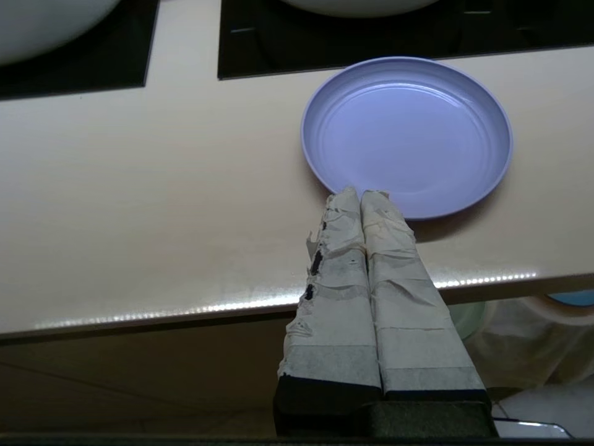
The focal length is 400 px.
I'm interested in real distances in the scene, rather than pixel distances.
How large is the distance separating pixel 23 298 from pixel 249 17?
0.399m

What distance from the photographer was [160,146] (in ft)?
1.395

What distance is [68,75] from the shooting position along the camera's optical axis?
49.2cm

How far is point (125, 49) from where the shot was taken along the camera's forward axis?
1.659ft

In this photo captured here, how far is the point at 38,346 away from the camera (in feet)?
1.194

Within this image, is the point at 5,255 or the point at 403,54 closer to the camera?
the point at 5,255

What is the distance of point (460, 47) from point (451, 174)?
19.3 centimetres

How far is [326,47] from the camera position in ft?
1.567

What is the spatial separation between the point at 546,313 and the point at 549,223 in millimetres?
454

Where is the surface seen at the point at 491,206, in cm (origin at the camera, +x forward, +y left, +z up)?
(35.4, -17.7, 1.5)

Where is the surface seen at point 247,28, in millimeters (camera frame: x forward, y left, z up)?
(506, 59, 239)

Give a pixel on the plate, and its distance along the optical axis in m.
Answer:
(405, 131), 0.395 m

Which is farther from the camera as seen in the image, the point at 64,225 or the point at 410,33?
the point at 410,33

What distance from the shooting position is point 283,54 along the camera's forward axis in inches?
18.80

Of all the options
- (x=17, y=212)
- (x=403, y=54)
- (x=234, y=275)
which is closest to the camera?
(x=234, y=275)

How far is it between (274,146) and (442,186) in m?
0.168

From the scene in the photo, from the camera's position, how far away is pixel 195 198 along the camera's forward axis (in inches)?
15.31

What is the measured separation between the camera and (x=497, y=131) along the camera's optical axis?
1.209 ft
